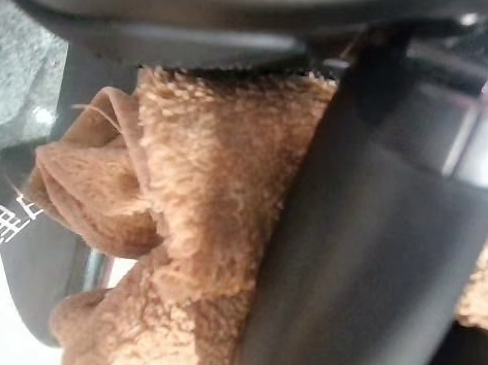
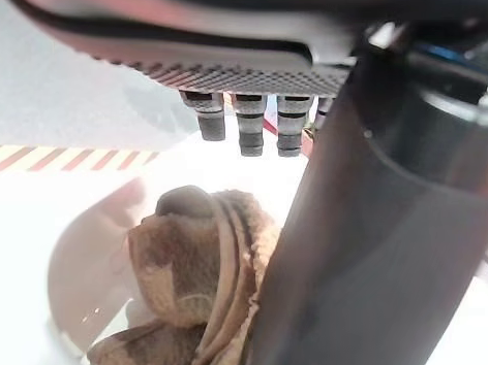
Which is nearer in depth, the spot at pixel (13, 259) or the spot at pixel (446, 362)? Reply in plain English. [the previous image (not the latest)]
The spot at pixel (446, 362) sits closer.
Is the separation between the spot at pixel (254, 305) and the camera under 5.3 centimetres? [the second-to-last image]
No.
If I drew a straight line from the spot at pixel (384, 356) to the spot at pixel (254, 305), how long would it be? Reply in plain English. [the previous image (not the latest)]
Best guess: 2.7 centimetres.
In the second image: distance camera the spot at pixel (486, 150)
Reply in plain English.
I'd say 5.2 centimetres.
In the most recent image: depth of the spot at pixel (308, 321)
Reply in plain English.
Depth: 8.2 centimetres.
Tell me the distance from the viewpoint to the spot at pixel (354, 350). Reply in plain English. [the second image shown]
Around 7.7 centimetres.
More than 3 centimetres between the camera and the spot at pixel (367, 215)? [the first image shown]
Yes.
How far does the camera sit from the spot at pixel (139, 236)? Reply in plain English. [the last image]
It's roughly 16.4 centimetres from the lens.
